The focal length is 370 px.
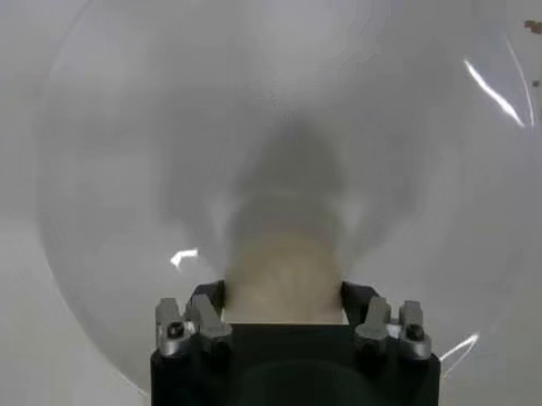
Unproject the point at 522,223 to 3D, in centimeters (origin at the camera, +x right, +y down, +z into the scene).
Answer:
(17.4, 1.4, 25.4)

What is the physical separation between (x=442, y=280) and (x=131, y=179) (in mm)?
222

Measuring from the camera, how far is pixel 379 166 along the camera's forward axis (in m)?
0.248

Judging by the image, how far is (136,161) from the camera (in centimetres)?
23.4

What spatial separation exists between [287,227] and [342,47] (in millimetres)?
123

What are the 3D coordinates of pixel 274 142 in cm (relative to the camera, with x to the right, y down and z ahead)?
(0.2, -4.0, 24.2)

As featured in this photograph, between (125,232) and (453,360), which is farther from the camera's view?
(453,360)

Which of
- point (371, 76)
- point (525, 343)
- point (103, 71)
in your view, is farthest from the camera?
point (525, 343)

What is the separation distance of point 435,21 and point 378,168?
0.326 feet

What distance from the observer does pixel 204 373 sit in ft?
0.438

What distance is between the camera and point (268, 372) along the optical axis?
0.134m

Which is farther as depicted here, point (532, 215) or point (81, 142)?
point (532, 215)

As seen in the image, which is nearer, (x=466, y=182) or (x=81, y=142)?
(x=81, y=142)

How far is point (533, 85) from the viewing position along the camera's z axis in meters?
0.258

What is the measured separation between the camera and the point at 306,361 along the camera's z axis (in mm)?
142

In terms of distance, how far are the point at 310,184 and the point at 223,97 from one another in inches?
3.17

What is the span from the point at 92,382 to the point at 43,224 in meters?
0.112

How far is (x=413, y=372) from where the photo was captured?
0.463ft

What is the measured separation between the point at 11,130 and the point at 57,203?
0.061m

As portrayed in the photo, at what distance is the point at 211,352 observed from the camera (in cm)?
14.4

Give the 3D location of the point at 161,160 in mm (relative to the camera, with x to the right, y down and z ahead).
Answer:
(-71, -28, 237)

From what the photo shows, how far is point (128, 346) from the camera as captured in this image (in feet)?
0.795

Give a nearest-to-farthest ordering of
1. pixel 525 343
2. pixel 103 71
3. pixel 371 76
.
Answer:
pixel 103 71, pixel 371 76, pixel 525 343
